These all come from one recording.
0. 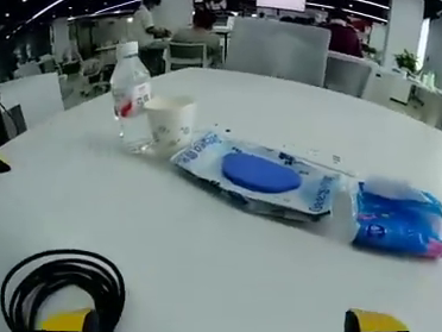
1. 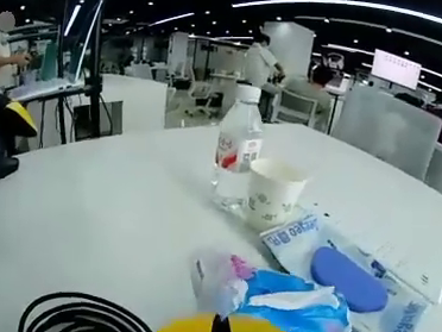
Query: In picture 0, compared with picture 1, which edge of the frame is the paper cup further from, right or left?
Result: right
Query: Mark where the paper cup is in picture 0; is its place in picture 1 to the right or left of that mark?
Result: right
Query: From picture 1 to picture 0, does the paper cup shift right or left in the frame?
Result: left
